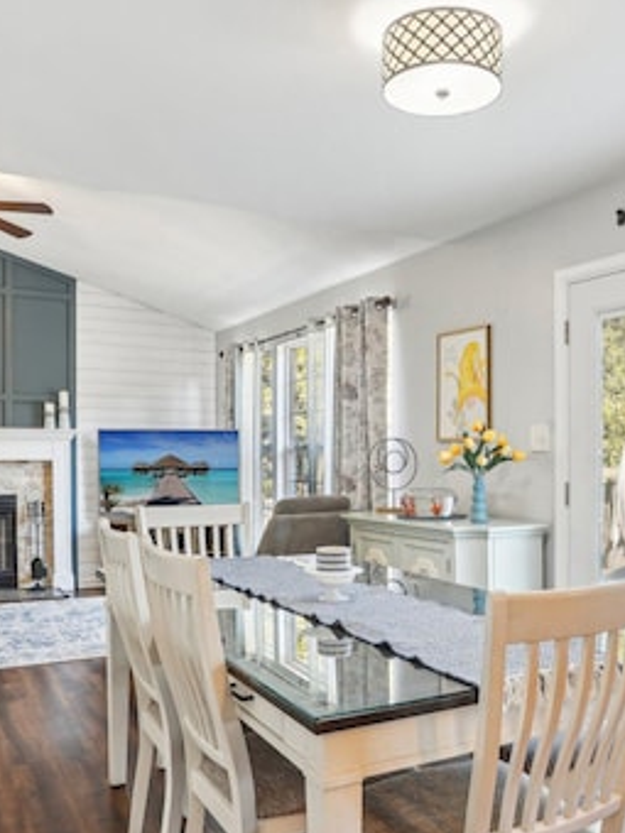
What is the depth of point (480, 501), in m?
3.968
